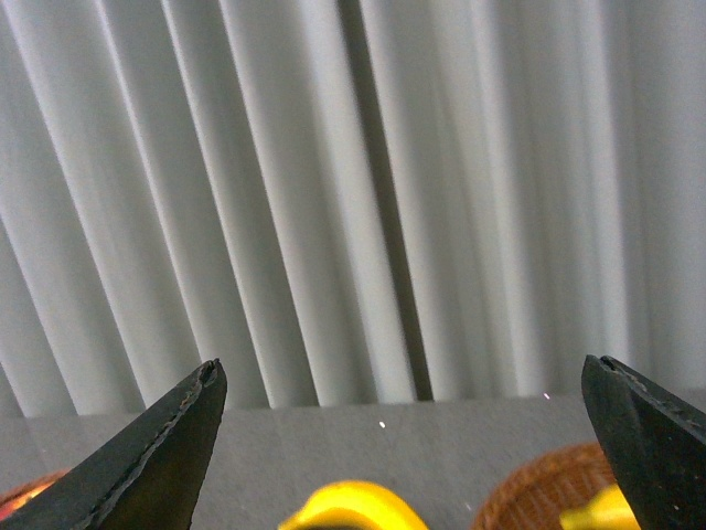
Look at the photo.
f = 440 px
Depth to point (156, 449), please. 7.1 cm
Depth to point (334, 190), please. 58.9 cm
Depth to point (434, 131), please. 53.4 cm
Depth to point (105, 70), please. 58.9 cm
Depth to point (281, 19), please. 52.2 cm
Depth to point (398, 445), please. 52.3 cm
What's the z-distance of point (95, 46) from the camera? 58.0 cm
